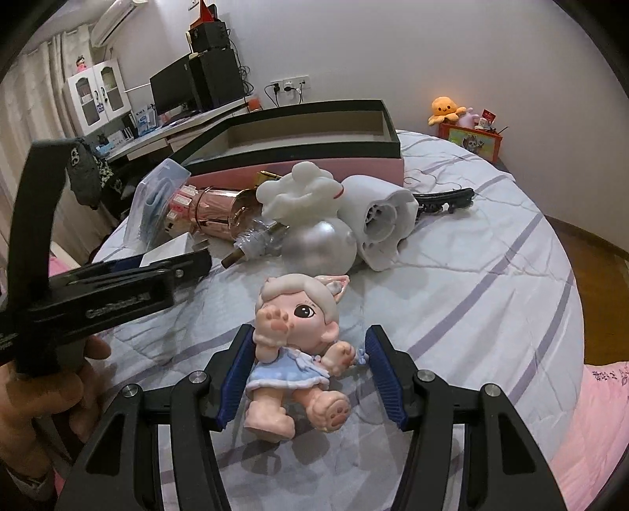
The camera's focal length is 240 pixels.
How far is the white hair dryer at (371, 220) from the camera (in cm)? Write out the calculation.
Physical size ≈ 4.8 cm
Endpoints: (359, 256), (386, 181)
Size in pixels = √((386 − 359)² + (256 − 181)²) = 80 px
Depth = focal length × physical size / size in pixels = 240 × 4.8 / 80 = 14.4 cm
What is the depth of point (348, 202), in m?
0.14
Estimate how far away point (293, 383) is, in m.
0.08
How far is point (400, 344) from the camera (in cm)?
11.4
